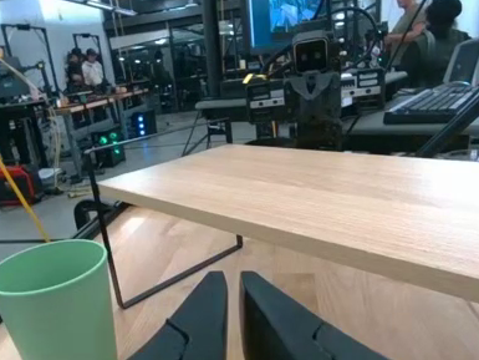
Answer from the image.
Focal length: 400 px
Which ways, and how much each, should the gripper shift so its fingertips land on the green cup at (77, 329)?
Options: 0.09 m to the right, 0.11 m down, 0.14 m forward | 0.09 m to the right, 0.11 m up, 0.14 m forward | 0.09 m to the left, 0.11 m up, 0.14 m forward | 0.09 m to the left, 0.11 m down, 0.14 m forward
Answer:
0.09 m to the left, 0.11 m down, 0.14 m forward
